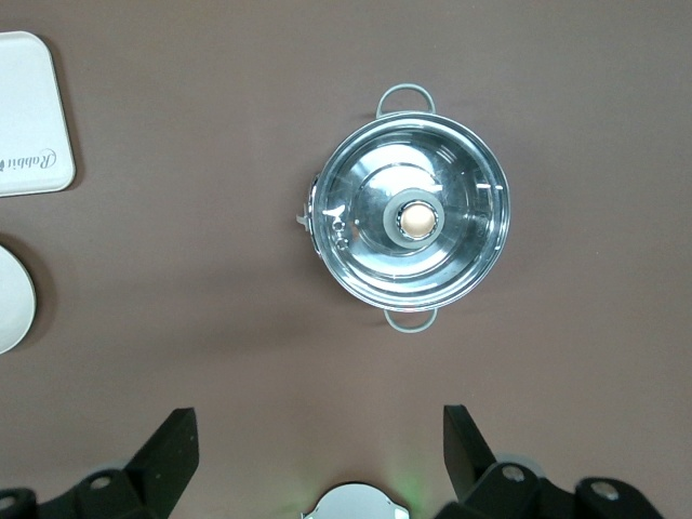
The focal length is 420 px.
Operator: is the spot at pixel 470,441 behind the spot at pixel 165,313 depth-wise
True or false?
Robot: false
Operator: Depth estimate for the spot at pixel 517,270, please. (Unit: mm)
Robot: 658 millimetres
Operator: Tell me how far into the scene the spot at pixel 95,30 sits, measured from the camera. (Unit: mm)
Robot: 587 millimetres
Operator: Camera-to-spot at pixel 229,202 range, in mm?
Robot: 636 millimetres
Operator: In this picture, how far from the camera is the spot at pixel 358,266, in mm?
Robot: 564 millimetres
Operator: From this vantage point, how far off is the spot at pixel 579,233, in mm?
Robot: 648 millimetres
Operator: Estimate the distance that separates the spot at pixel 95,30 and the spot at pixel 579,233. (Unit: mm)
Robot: 773 millimetres
